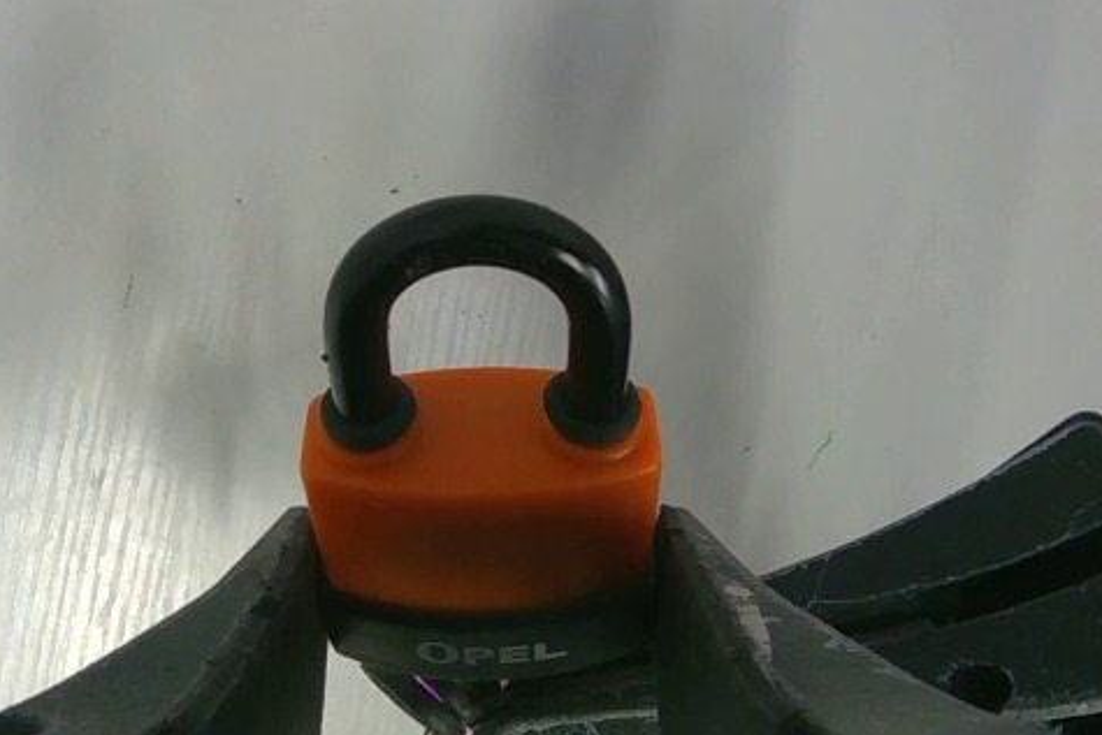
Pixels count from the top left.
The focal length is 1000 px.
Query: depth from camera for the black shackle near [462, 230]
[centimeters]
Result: 9.9
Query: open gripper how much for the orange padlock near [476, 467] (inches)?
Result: 1.6
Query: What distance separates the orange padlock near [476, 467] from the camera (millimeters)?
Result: 115
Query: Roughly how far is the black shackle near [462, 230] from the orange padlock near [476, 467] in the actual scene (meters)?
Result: 0.029
